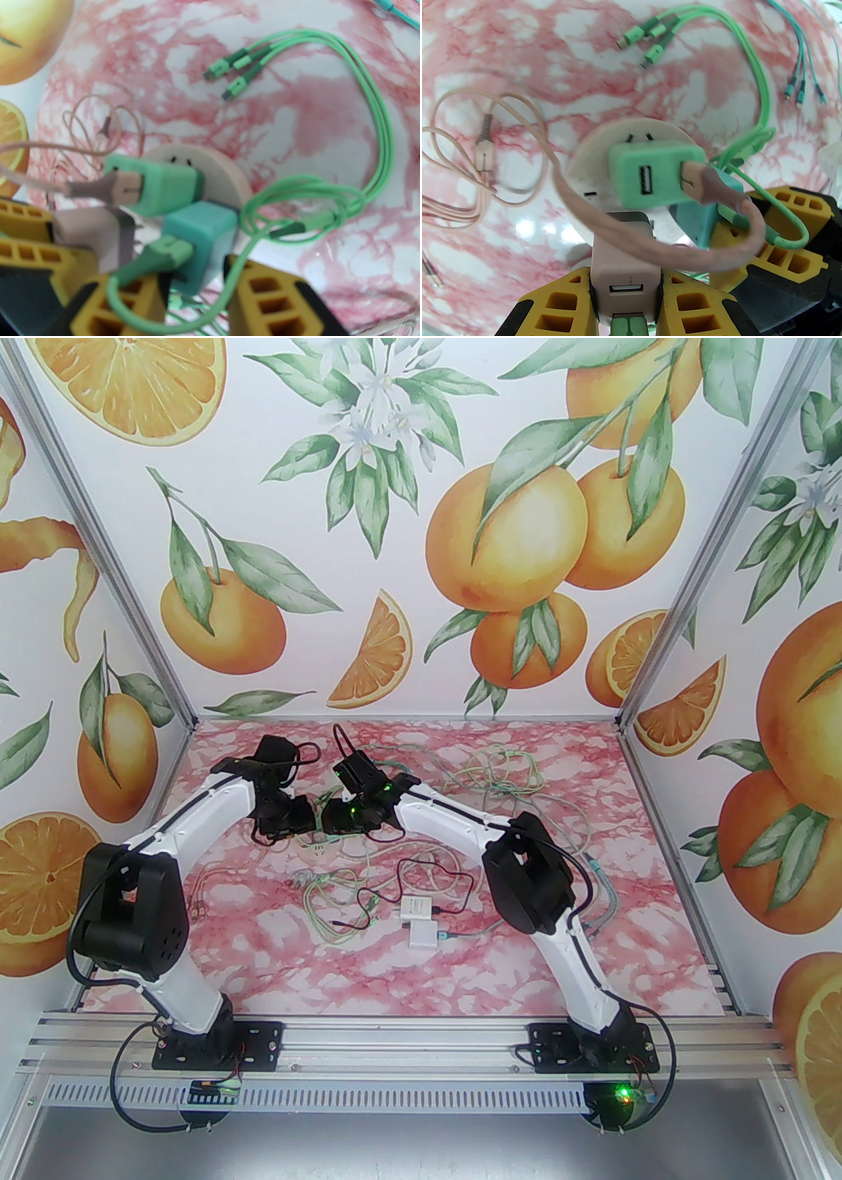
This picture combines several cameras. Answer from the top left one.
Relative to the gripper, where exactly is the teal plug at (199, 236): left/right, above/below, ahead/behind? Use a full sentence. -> Your fingertips get to the teal plug at (199, 236) if you move the hand 1 mm to the left, 15 mm up and 7 mm forward.
